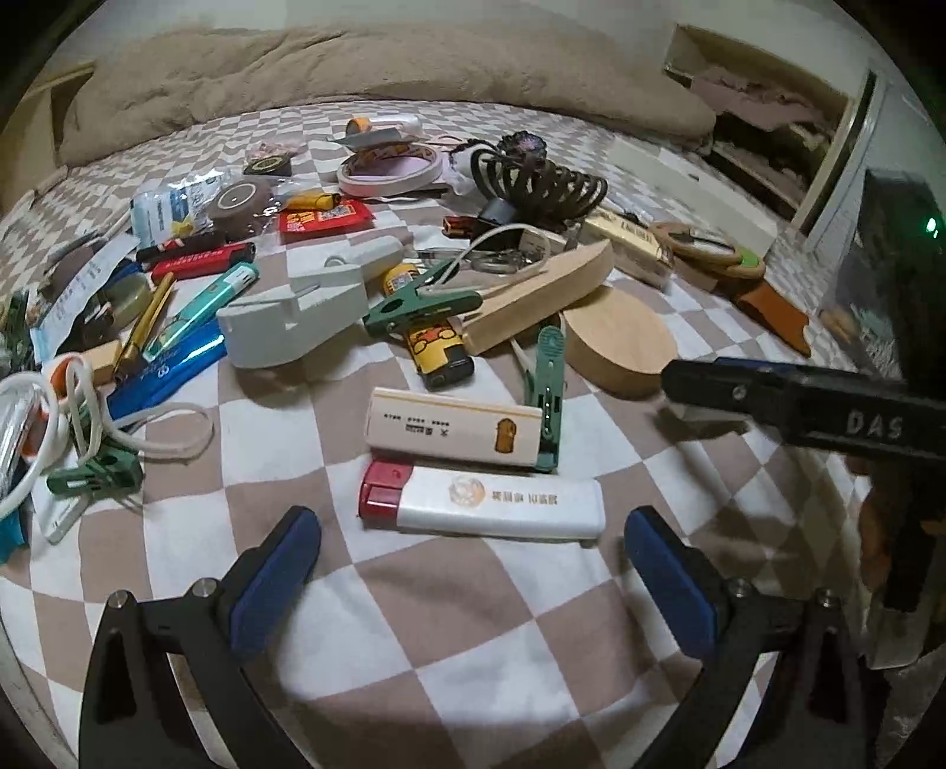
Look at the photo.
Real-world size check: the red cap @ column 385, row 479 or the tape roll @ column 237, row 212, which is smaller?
The red cap
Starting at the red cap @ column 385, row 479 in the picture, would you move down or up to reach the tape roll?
Up
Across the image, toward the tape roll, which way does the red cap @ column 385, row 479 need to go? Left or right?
Left
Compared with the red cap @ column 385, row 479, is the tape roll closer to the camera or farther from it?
Farther
